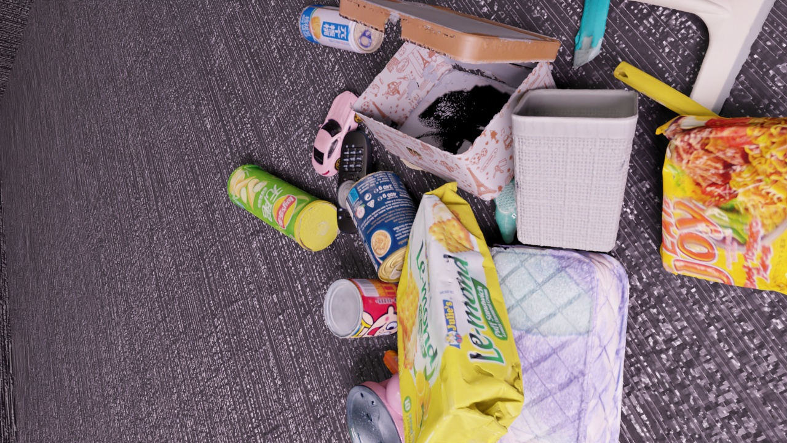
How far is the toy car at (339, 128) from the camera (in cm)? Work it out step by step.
Edge pixels: (353, 93), (317, 173)
Real span parallel to the image plane ≈ 12.0 cm
Span in the image = sqrt((353 - 317)^2 + (173 - 93)^2) = 88 px
Focal length ≈ 560 px
Depth = focal length * real span / span in the image = 560 * 12.0 / 88 = 76.4 cm
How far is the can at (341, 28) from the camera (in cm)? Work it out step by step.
Edge pixels: (299, 19), (383, 38)
Real span parallel to the image plane ≈ 11.9 cm
Span in the image = sqrt((383 - 299)^2 + (38 - 19)^2) = 86 px
Depth = focal length * real span / span in the image = 560 * 11.9 / 86 = 77.5 cm
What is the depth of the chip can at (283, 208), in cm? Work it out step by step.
Edge pixels: (228, 179), (337, 235)
Real span parallel to the image plane ≈ 18.1 cm
Span in the image = sqrt((337 - 228)^2 + (235 - 179)^2) = 123 px
Depth = focal length * real span / span in the image = 560 * 18.1 / 123 = 82.4 cm
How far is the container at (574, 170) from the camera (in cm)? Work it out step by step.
Edge pixels: (574, 89), (574, 249)
Real span parallel to the image plane ≈ 13.3 cm
Span in the image = 249 - 89 = 160 px
Depth = focal length * real span / span in the image = 560 * 13.3 / 160 = 46.5 cm
